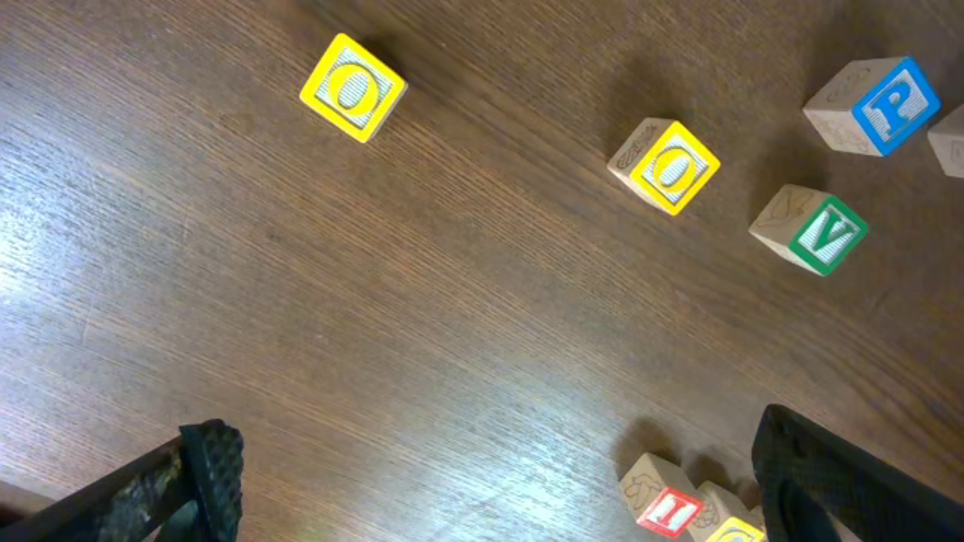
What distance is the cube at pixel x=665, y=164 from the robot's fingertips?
163 mm.
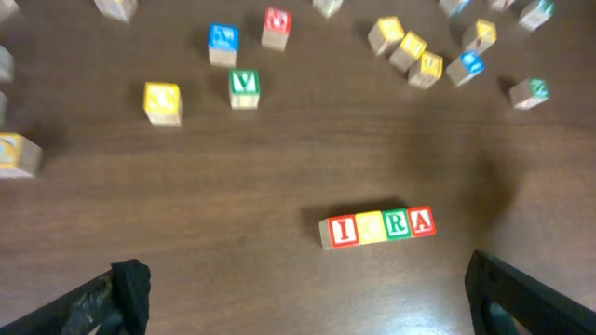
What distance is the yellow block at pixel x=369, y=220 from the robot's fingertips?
230 mm.
